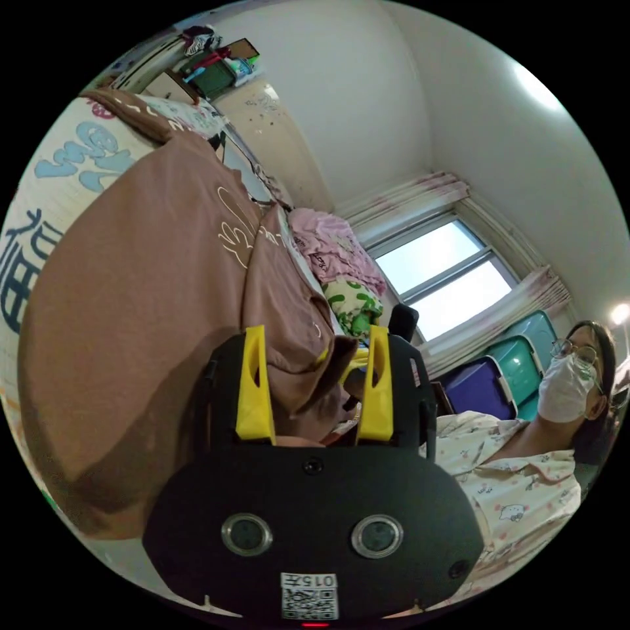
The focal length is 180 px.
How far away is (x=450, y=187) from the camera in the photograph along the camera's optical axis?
6.738 ft

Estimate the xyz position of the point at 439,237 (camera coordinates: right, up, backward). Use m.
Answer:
(2.002, 1.375, -2.447)

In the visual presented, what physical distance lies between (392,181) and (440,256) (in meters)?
1.673

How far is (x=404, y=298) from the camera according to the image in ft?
7.767

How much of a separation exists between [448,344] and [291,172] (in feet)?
9.971

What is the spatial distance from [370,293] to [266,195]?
49.73 inches

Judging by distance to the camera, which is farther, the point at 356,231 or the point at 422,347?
the point at 356,231

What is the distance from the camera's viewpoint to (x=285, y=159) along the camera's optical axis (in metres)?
1.977

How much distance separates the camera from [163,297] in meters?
0.157

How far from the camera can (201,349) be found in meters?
0.186

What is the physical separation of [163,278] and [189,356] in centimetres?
9.6

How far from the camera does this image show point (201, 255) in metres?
0.248

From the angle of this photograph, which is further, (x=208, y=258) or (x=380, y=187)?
(x=380, y=187)

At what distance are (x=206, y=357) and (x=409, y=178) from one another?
4.061 m

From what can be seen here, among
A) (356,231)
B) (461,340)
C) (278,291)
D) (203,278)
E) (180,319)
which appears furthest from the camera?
(356,231)

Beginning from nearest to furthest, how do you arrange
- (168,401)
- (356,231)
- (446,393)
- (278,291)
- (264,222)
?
(168,401)
(278,291)
(264,222)
(446,393)
(356,231)

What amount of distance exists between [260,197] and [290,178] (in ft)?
5.758

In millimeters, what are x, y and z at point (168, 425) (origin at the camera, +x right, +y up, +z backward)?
(-128, -89, -111)

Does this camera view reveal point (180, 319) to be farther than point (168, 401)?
Yes

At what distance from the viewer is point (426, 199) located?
2.230 meters

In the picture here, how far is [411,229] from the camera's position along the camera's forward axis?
2.618 m

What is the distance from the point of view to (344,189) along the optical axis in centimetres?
270.7

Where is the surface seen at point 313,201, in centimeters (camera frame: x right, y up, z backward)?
(-7.0, 200.6, -268.3)
